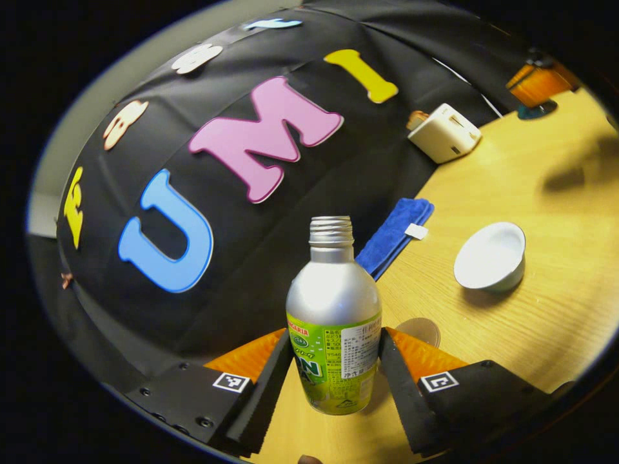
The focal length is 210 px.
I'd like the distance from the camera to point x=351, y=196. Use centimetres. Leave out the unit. 49.2
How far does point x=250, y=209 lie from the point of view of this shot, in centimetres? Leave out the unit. 46.6
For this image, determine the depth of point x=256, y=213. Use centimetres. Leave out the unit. 47.0
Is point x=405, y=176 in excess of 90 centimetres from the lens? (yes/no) no
